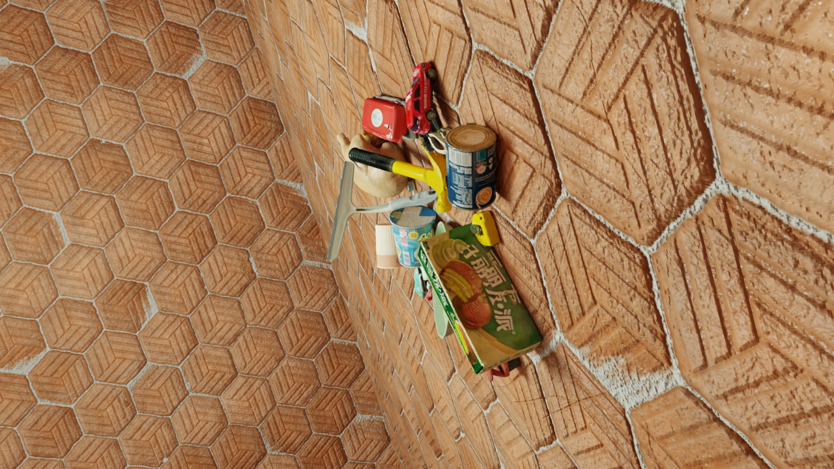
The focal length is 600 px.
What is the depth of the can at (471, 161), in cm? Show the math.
Edge pixels: (471, 123), (471, 209)
True size: about 13.0 cm
Size in the image = 209 - 123 = 86 px
Distance from the camera = focal length * true size / size in the image = 600 * 13.0 / 86 = 90.7 cm
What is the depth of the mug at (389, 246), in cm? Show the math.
Edge pixels: (385, 224), (388, 268)
True size: about 11.1 cm
Size in the image = sqrt((388 - 385)^2 + (268 - 224)^2) = 44 px
Distance from the camera = focal length * true size / size in the image = 600 * 11.1 / 44 = 151.4 cm
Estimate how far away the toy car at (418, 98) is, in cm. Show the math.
Edge pixels: (420, 63), (420, 135)
True size: about 12.2 cm
Size in the image = 135 - 63 = 72 px
Distance from the camera = focal length * true size / size in the image = 600 * 12.2 / 72 = 101.7 cm
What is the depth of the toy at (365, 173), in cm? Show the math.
Edge pixels: (342, 156), (404, 156)
True size: about 14.1 cm
Size in the image = 404 - 342 = 62 px
Distance from the camera = focal length * true size / size in the image = 600 * 14.1 / 62 = 136.5 cm
